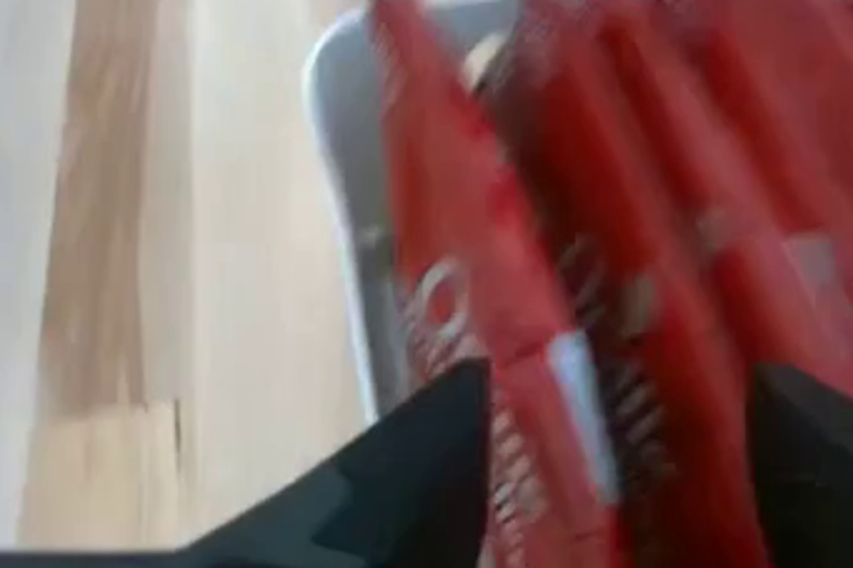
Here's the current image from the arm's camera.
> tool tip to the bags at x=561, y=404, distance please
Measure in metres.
0.011 m
